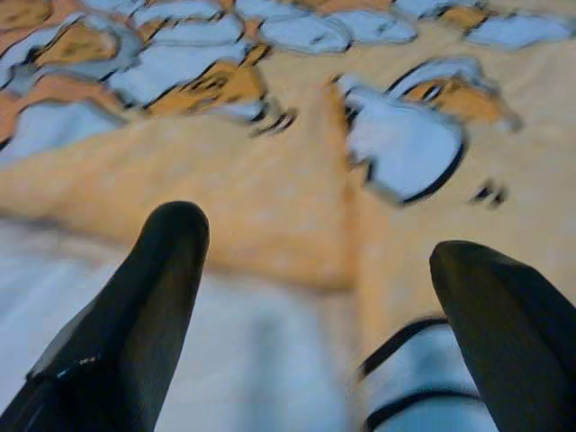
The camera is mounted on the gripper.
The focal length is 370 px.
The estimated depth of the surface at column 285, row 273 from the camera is 8.4 inches.
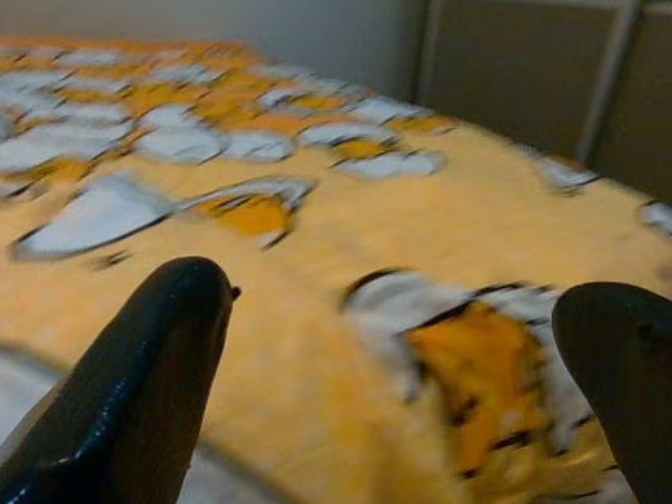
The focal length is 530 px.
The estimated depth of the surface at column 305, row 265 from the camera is 16.1 inches.
